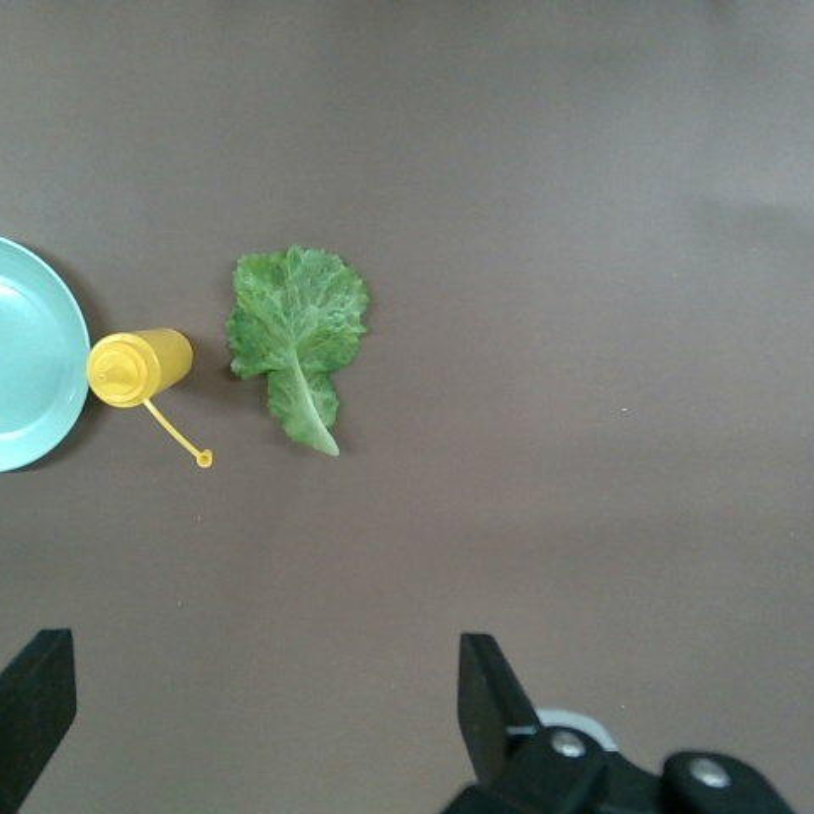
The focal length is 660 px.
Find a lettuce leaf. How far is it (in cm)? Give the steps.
Position in the image: (299, 334)
Edges: (273, 416), (312, 247)
Size in pixels = √((312 - 273)² + (416 - 247)²) = 173 px
Physical size ≈ 14.1 cm
Depth = focal length · physical size / size in pixels = 660 · 14.1 / 173 = 53.8 cm
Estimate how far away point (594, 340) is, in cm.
54.8
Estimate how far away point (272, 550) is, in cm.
58.4
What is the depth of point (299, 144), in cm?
52.7
